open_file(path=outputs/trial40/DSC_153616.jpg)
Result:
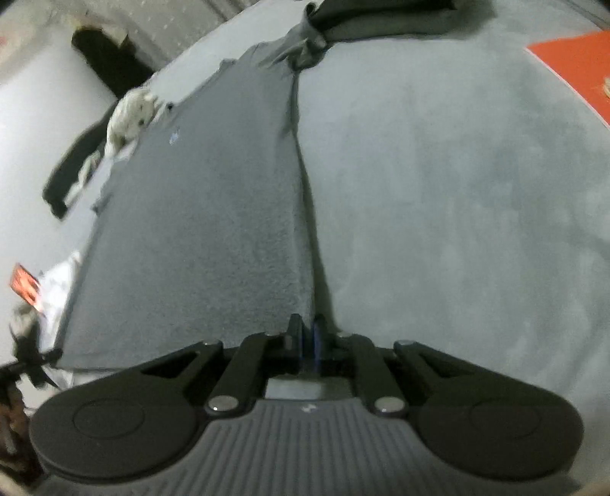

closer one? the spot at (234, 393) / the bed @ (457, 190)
the spot at (234, 393)
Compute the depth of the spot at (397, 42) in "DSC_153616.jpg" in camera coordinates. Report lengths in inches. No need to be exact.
11 in
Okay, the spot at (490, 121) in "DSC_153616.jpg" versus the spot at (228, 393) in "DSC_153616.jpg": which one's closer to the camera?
the spot at (228, 393) in "DSC_153616.jpg"
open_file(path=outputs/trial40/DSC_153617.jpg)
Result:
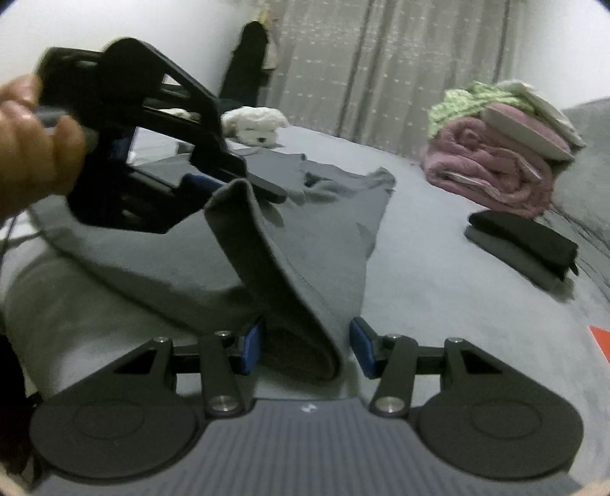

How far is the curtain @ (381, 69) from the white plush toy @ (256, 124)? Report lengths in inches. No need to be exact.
77 in
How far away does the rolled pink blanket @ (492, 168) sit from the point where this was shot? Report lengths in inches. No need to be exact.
32 in
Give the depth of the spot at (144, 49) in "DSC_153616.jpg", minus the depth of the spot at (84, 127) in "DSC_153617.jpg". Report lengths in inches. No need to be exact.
62 in
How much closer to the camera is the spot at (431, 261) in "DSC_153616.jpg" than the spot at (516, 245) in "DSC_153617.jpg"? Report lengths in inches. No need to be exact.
8 in
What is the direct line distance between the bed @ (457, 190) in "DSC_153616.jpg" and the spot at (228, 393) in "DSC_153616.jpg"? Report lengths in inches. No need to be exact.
6 in
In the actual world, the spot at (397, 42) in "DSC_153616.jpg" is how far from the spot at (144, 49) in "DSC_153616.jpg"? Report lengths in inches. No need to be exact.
104 in
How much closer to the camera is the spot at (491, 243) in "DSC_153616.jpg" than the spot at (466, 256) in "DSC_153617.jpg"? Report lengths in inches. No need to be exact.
9 in
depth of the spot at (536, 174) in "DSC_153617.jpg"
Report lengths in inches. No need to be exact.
29 in
